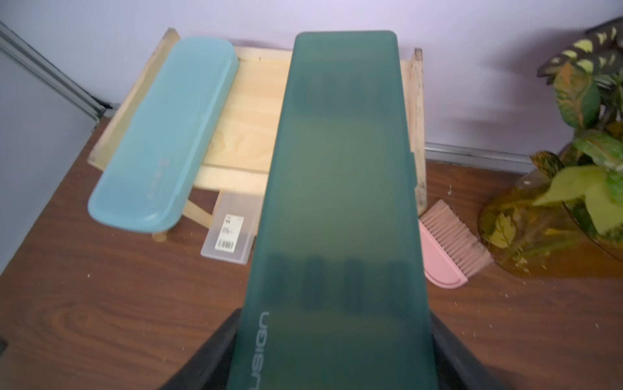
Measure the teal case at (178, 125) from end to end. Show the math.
Real span: about 23.5 cm
Endpoints: (123, 229), (224, 40)
Span in pixels = sqrt((224 - 123)^2 + (229 - 40)^2) = 214 px
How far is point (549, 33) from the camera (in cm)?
26.0
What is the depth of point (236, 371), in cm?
6.5
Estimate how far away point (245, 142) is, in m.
0.229
